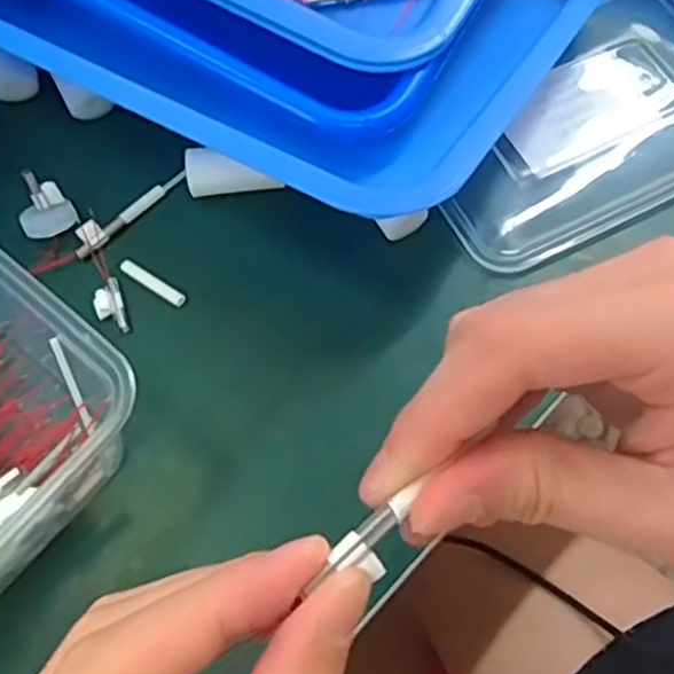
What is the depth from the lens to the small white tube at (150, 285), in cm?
30.7
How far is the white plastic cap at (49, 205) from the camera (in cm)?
30.8
